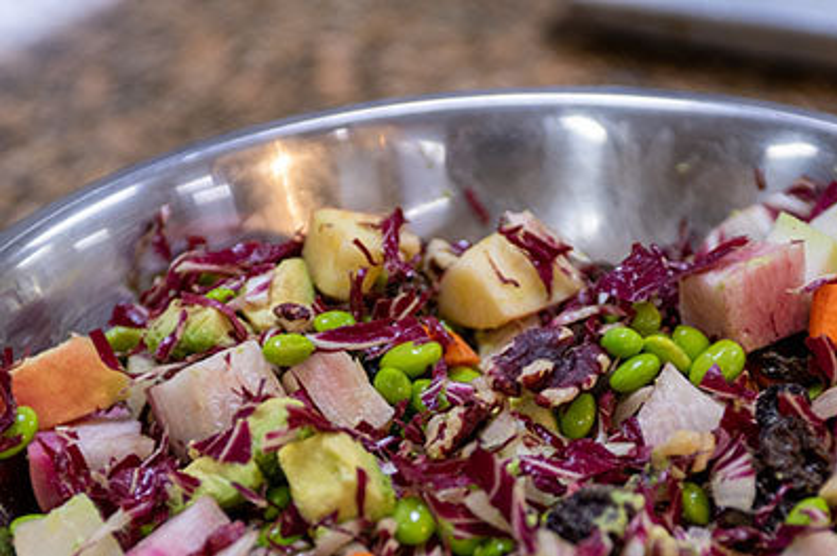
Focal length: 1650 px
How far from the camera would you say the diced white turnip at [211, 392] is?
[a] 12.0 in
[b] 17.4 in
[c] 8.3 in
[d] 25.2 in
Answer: a
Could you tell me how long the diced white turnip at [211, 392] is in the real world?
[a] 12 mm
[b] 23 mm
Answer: b
